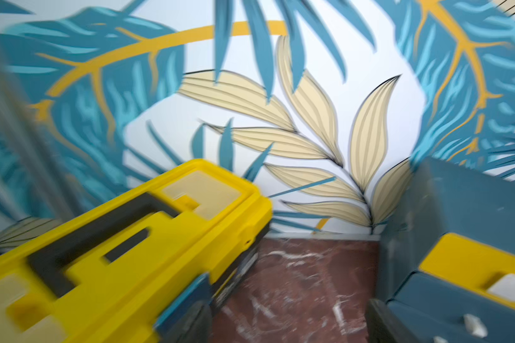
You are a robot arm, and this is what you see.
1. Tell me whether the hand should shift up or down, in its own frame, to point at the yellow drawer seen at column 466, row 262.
down
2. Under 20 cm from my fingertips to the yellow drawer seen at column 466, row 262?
no
